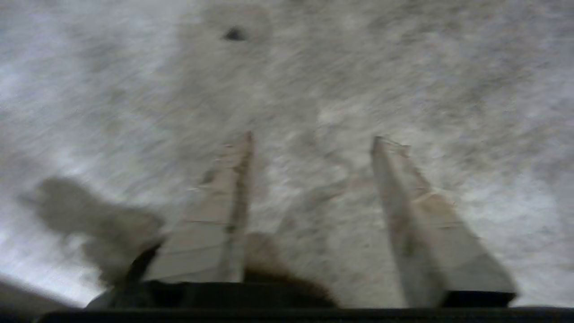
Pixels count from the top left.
In this image, the depth of pixel (x=406, y=26) is roughly 201 mm.
Between pixel (x=130, y=69) and pixel (x=29, y=163), the one that lies farther from the camera is pixel (x=29, y=163).
The vector from pixel (x=130, y=69) to pixel (x=522, y=97) has a length of 321 mm.
